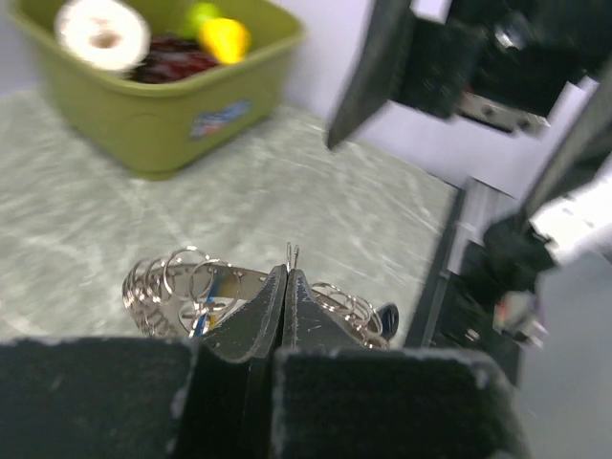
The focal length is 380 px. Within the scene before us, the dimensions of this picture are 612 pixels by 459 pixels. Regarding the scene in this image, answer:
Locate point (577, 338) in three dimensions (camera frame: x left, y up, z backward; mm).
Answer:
(-408, -160, -554)

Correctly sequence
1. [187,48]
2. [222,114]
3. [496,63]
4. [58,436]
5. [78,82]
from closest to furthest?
[58,436] < [496,63] < [78,82] < [222,114] < [187,48]

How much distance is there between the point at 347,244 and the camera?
22.26 inches

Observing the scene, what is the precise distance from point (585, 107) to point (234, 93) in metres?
0.47

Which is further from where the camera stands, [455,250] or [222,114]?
[455,250]

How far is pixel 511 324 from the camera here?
1.750ft

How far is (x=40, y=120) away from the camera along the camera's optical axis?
1.872ft

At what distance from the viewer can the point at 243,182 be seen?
594 mm

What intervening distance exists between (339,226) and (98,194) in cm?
34.9

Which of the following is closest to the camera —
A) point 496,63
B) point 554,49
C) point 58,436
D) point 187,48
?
point 58,436

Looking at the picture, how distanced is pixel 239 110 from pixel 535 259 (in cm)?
46.2

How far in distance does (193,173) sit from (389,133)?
41.2 cm

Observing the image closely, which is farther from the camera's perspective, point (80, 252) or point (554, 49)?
point (80, 252)

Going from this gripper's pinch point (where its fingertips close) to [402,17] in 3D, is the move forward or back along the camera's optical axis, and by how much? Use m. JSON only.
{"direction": "forward", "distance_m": 0.029}

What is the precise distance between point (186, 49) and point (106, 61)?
0.593 feet

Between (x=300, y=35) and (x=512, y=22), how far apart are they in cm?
47.1

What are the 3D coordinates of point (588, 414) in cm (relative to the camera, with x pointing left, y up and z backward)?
(-36.5, -23.5, -47.7)

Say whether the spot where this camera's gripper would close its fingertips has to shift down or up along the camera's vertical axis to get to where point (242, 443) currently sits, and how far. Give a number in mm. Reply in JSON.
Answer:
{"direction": "down", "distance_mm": 17}

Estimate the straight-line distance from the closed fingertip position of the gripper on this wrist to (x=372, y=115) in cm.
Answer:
10.8

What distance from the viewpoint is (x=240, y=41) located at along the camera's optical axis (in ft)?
2.10

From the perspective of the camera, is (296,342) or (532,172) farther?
(532,172)

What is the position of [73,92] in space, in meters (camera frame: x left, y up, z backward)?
(0.294, 0.177, -0.470)

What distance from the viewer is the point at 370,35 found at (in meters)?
0.18

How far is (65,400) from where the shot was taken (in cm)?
3.1

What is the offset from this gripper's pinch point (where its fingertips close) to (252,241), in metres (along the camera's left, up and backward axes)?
(0.067, 0.004, -0.377)

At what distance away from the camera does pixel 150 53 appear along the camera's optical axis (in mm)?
632

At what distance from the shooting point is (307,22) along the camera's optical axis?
0.70 metres
